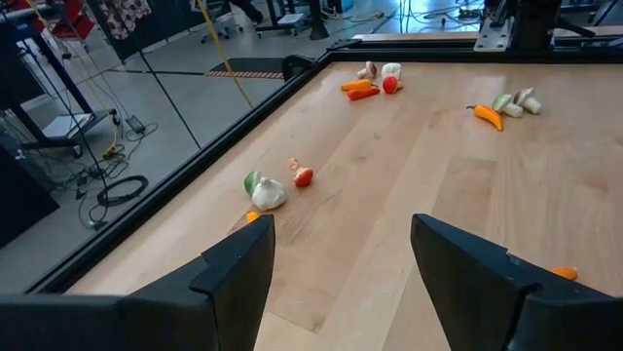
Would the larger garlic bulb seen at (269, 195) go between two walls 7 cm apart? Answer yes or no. yes
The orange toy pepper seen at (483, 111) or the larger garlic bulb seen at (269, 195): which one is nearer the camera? the larger garlic bulb
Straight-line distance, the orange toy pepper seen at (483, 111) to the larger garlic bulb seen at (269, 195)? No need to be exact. 30 cm
